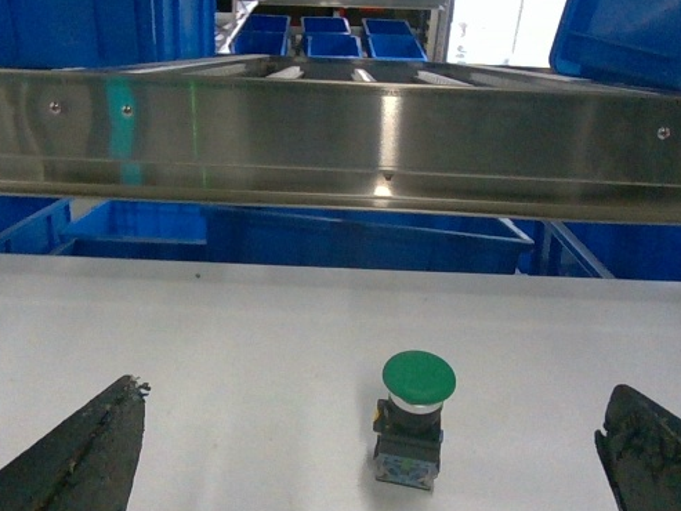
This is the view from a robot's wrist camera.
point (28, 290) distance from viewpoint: 467 millimeters
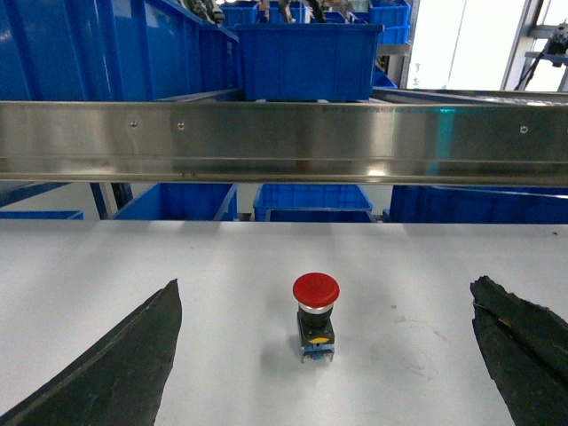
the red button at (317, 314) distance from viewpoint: 291 millimeters
